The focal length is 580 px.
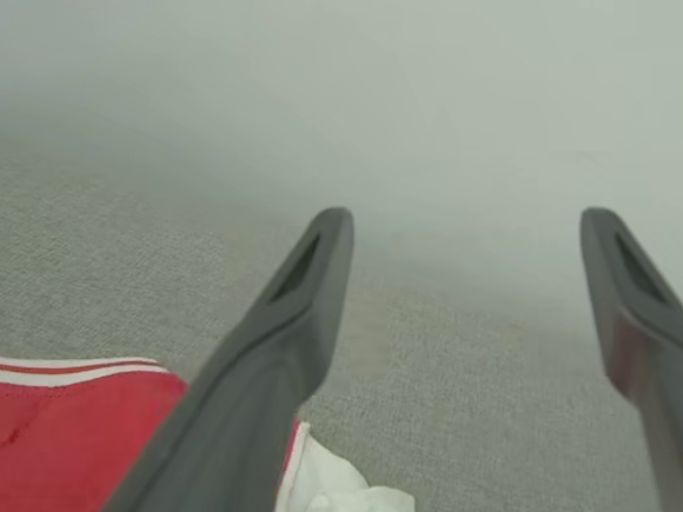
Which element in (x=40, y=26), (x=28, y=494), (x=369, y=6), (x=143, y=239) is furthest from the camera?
(x=40, y=26)

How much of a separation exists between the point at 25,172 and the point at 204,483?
0.429m

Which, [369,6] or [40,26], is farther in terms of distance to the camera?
[40,26]

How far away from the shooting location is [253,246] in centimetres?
42.3

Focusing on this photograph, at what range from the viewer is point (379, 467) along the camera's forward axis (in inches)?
11.77

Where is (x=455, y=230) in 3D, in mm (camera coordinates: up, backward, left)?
(27, -591, -117)

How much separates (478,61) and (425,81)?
5.3 centimetres

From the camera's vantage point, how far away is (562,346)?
40.3 centimetres

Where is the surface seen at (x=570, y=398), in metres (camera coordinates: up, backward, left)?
(-0.092, -0.360, -0.146)

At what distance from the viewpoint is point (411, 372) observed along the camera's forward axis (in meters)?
0.351

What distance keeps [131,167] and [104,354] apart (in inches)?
15.88

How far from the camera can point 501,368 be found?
370mm

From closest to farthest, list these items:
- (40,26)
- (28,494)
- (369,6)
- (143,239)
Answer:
(28,494) → (143,239) → (369,6) → (40,26)

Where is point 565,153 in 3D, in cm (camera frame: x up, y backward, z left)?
(9.5, -50.3, -20.6)

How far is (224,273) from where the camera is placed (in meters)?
0.389

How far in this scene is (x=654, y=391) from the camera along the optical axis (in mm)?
71

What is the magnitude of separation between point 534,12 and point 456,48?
7.5 centimetres

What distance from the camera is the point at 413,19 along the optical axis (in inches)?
19.04

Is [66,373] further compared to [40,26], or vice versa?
[40,26]

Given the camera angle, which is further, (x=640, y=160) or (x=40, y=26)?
(x=40, y=26)

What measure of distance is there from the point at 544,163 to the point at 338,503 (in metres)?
0.362

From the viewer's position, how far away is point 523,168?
0.527 m

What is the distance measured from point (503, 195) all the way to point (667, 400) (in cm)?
50.3
